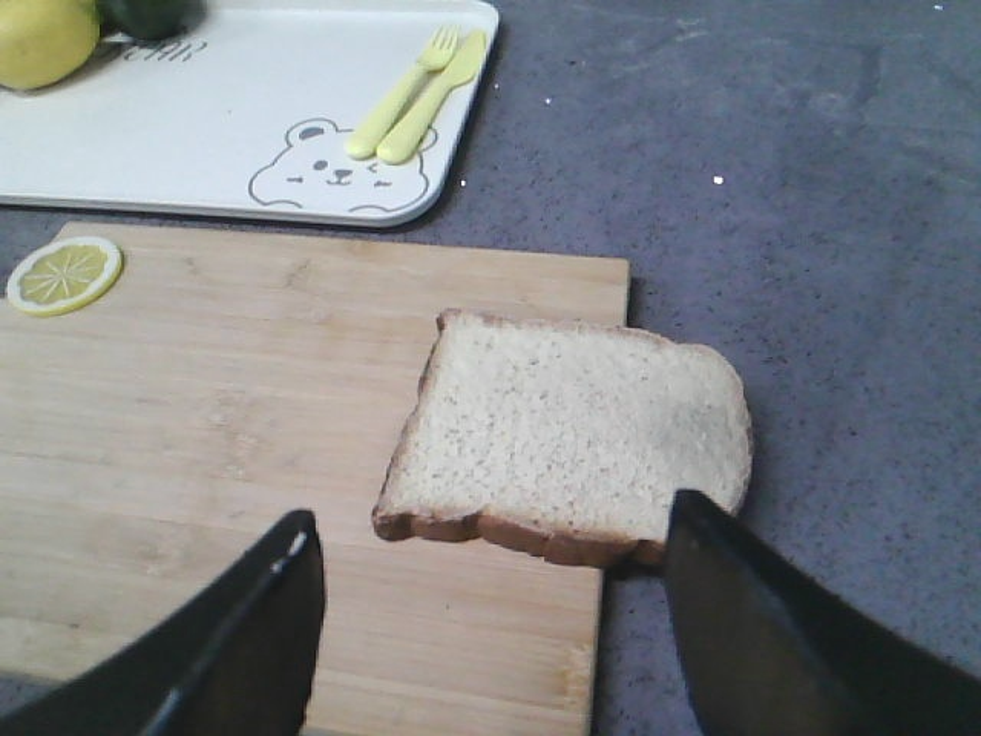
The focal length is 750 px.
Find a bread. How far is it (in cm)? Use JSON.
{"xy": [554, 436], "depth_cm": 29.9}
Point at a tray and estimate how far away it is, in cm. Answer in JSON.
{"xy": [226, 118], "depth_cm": 52.7}
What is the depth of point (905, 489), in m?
0.309
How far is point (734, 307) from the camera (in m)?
0.382
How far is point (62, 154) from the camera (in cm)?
50.8
